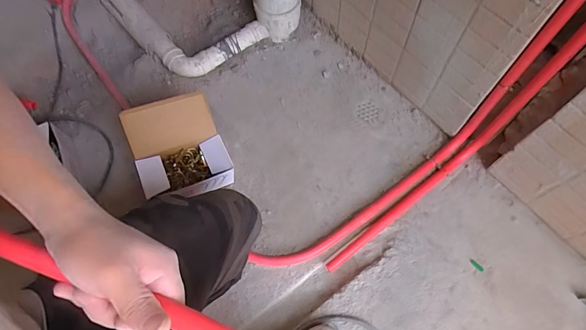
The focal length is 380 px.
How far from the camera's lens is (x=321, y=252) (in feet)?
2.571

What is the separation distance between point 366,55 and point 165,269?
31.63 inches

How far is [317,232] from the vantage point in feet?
2.662

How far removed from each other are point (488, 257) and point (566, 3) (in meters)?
0.489

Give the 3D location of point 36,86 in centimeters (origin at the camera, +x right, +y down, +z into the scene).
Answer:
(-63.3, -19.3, 93.9)

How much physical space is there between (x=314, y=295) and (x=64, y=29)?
2.907 feet

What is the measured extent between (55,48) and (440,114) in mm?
950

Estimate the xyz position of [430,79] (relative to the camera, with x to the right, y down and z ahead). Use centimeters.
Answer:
(29.3, -18.2, 81.2)

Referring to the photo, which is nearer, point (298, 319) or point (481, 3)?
point (481, 3)

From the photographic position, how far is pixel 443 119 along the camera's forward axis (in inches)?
33.86

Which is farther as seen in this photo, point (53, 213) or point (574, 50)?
point (574, 50)

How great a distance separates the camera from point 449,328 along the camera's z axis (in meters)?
0.730

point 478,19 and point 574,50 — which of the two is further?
point 478,19

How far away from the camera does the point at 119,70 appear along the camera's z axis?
0.965 metres

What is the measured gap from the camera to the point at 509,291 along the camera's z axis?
0.756 meters

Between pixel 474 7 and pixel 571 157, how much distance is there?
30.0 centimetres

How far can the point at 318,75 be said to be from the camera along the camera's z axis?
3.202 feet

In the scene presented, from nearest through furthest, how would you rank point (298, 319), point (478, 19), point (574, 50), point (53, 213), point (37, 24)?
1. point (53, 213)
2. point (574, 50)
3. point (478, 19)
4. point (298, 319)
5. point (37, 24)

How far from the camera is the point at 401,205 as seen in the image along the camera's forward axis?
0.829 metres

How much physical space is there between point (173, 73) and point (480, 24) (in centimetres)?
67.4

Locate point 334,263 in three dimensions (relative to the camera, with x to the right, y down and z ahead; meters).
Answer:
(0.085, 0.204, 0.787)

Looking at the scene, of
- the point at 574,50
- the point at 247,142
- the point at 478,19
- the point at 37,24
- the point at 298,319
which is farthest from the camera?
the point at 37,24

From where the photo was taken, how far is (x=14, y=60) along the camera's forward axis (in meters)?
0.940
